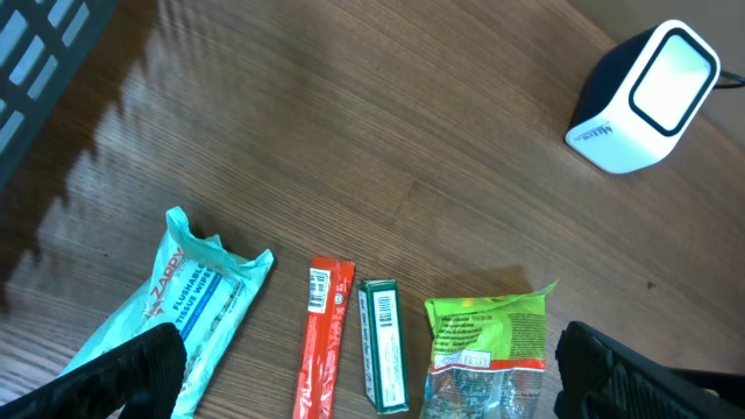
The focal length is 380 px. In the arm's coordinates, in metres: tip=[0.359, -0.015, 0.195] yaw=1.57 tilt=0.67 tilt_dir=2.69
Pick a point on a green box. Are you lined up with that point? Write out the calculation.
Green box: at (387, 382)
Spot straight below the gripper: (282, 287)
Gap right in the image ≈ 0.074 m
Gap up in the image ≈ -0.067 m
Image right, in the arm's axes = (cos(yaw), sin(yaw)) = (cos(1.57), sin(1.57)) = (0.001, 1.000)
Image up, in the arm's axes = (-sin(yaw), cos(yaw)) = (-1.000, 0.001)
Move = gap right × image right + gap up × image up = 0.074 × (0.001, 1.000) + (-0.067) × (-1.000, 0.001) = (0.067, 0.074) m
New position = tip + move = (0.359, -0.015) + (0.067, 0.074) = (0.426, 0.059) m
Distance to move = √(0.067² + 0.074²) = 0.100 m
Lined up (within 0.02 m)? 0.100 ≥ 0.02, so no
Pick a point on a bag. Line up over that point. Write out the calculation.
Bag: at (198, 292)
Spot straight below the gripper: (282, 287)
Gap right in the image ≈ -0.056 m
Gap up in the image ≈ -0.001 m
Image right, in the arm's axes = (cos(yaw), sin(yaw)) = (cos(1.57), sin(1.57)) = (0.001, 1.000)
Image up, in the arm's axes = (-sin(yaw), cos(yaw)) = (-1.000, 0.001)
Move = gap right × image right + gap up × image up = -0.056 × (0.001, 1.000) + (-0.001) × (-1.000, 0.001) = (0.001, -0.056) m
New position = tip + move = (0.359, -0.015) + (0.001, -0.056) = (0.360, -0.071) m
Distance to move = √(0.001² + (-0.056)²) = 0.056 m
Lined up before moving (within 0.02 m)? 0.056 ≥ 0.02, so no
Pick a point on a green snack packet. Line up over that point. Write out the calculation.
Green snack packet: at (487, 361)
Spot straight below the gripper: (282, 287)
Gap right in the image ≈ 0.160 m
Gap up in the image ≈ -0.059 m
Image right, in the arm's axes = (cos(yaw), sin(yaw)) = (cos(1.57), sin(1.57)) = (0.001, 1.000)
Image up, in the arm's axes = (-sin(yaw), cos(yaw)) = (-1.000, 0.001)
Move = gap right × image right + gap up × image up = 0.160 × (0.001, 1.000) + (-0.059) × (-1.000, 0.001) = (0.059, 0.160) m
New position = tip + move = (0.359, -0.015) + (0.059, 0.160) = (0.418, 0.145) m
Distance to move = √(0.059² + 0.160²) = 0.171 m
Lined up before moving (within 0.02 m)? 0.171 ≥ 0.02, so no
